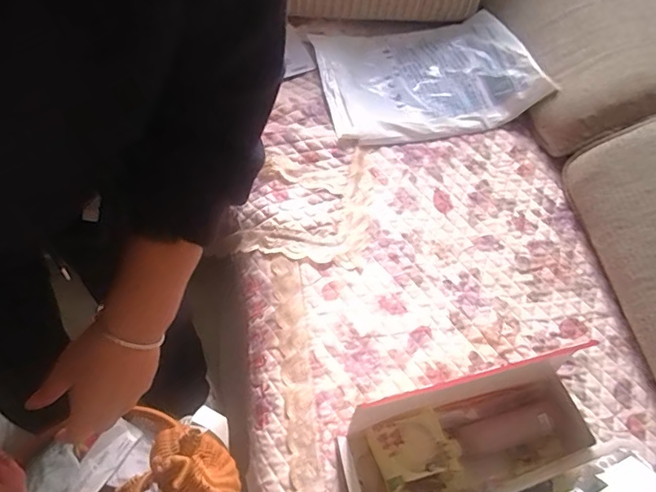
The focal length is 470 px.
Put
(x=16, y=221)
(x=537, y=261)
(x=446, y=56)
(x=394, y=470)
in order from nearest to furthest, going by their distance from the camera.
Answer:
(x=16, y=221)
(x=394, y=470)
(x=537, y=261)
(x=446, y=56)

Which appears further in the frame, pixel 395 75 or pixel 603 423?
pixel 395 75

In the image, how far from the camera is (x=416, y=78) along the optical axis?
1219 mm

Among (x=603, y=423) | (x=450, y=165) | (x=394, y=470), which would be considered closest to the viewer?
(x=394, y=470)

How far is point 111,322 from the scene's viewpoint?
363 mm

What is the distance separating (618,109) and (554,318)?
0.49 metres

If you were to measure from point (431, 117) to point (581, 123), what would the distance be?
0.32 metres

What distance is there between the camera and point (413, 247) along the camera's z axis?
3.253ft

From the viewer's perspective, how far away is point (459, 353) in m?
0.88

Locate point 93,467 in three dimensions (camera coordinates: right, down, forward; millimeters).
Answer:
(-297, 281, 570)

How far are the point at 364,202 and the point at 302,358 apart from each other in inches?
15.30

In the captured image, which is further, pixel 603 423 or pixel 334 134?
pixel 334 134

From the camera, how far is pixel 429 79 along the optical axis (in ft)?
3.99

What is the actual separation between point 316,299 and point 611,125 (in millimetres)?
744

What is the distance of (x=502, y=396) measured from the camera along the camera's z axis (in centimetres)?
77.9

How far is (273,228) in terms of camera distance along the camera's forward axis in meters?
0.95

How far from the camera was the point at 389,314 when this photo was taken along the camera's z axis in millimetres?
901

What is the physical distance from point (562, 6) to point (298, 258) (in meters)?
0.94

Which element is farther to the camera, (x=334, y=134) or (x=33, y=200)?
(x=334, y=134)

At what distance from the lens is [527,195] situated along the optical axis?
3.631 ft

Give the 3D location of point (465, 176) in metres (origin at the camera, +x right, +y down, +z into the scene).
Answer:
(0.315, -0.159, 1.114)

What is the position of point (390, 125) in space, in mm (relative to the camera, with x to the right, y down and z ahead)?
(146, -285, 1136)

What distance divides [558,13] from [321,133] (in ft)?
2.26
